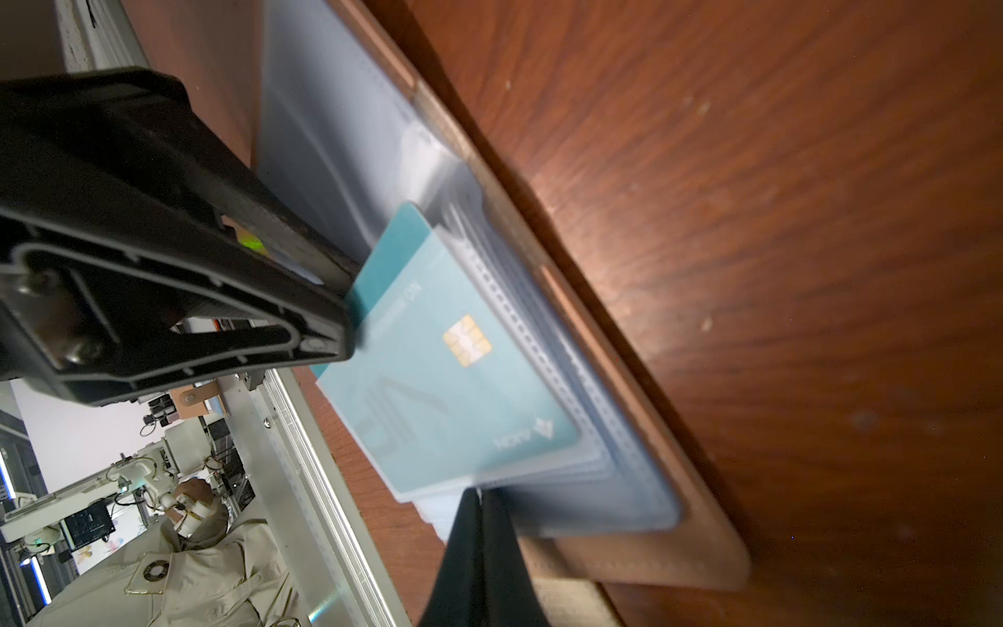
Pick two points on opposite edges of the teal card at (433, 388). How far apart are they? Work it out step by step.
Actual size ≈ 6.2 cm
Opposite edges: (356, 281), (496, 474)
Size in the image = sqrt((496 - 356)^2 + (474 - 281)^2) = 238 px
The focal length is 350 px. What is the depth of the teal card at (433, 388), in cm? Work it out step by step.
Depth = focal length * actual size / size in the image = 350 * 6.2 / 238 = 9.1 cm
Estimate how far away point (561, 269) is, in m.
0.067
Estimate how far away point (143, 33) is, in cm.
23.6
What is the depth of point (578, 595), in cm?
9.4
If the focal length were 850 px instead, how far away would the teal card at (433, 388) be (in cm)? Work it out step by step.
Depth = focal length * actual size / size in the image = 850 * 6.2 / 238 = 22.1 cm
